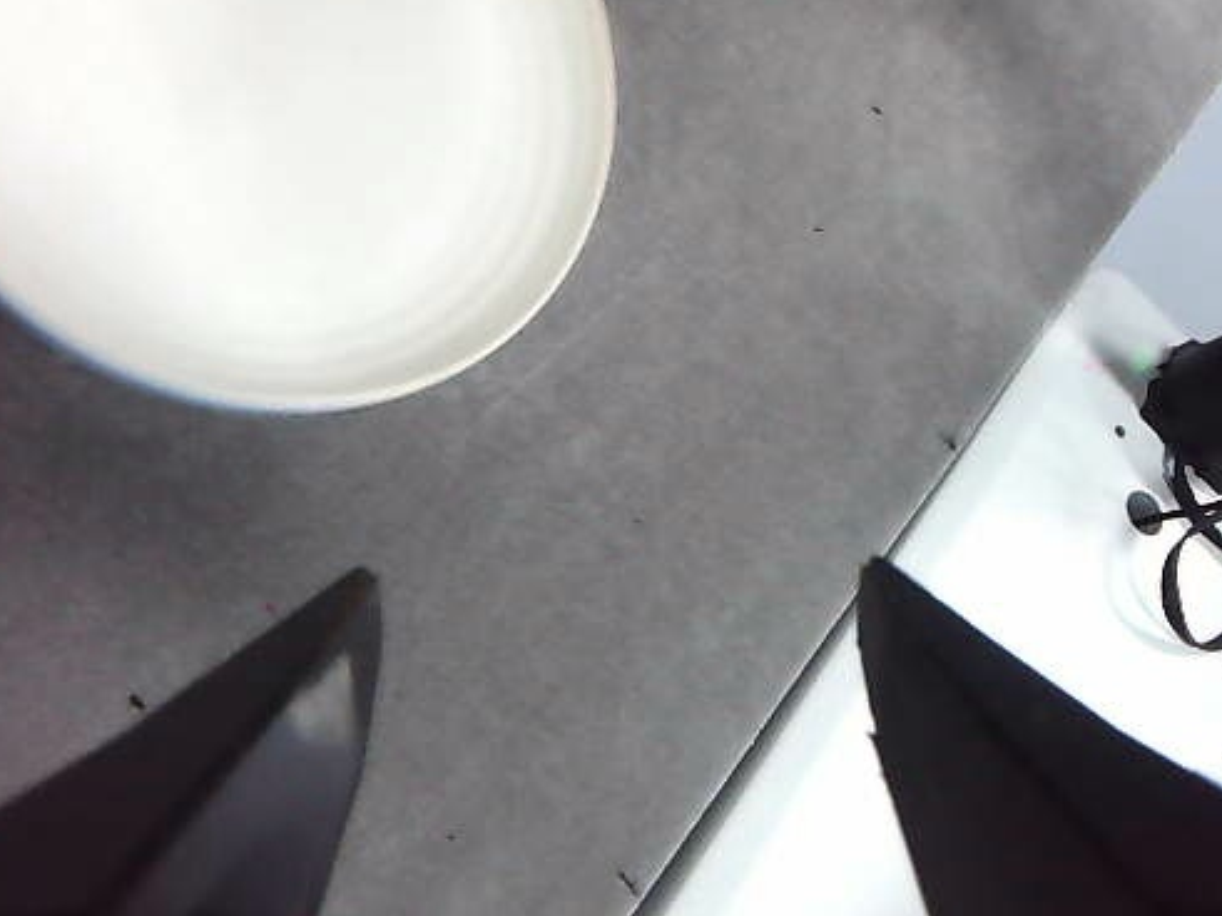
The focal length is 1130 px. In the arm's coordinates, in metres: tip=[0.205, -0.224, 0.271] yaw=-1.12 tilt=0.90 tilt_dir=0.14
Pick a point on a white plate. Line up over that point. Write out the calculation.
White plate: at (252, 110)
Where the gripper would land: (325, 802)
Offset right in the image ~ -0.051 m
Offset up in the image ~ 0.177 m
Image right, in the arm's axes = (cos(yaw), sin(yaw)) = (cos(-1.12), sin(-1.12)) = (0.436, -0.900)
Image up, in the arm's axes = (-sin(yaw), cos(yaw)) = (0.900, 0.436)
Move = offset right * image right + offset up * image up = -0.051 * (0.436, -0.900) + 0.177 * (0.900, 0.436) = (0.137, 0.123) m
Target = tip + move = (0.205, -0.224) + (0.137, 0.123) = (0.342, -0.101) m
Distance to move = sqrt(0.137**2 + 0.123**2) = 0.184 m
Already lined up (within 0.02 m)? 0.184 >= 0.02, so no
